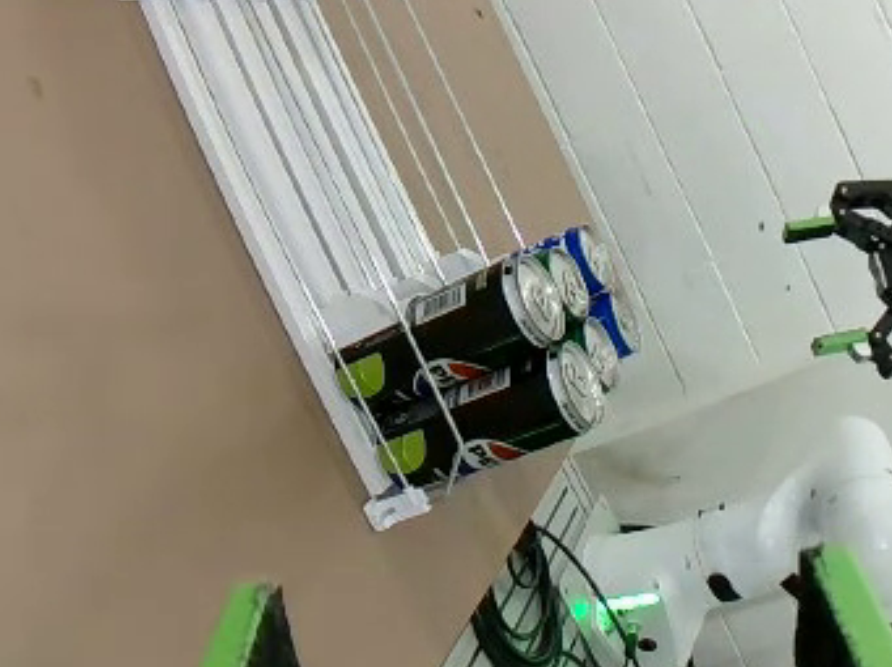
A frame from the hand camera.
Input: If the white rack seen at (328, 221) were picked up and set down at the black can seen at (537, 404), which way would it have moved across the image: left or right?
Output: right
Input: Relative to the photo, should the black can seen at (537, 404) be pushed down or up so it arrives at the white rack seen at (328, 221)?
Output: up
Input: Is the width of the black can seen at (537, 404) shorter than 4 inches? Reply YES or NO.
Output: YES
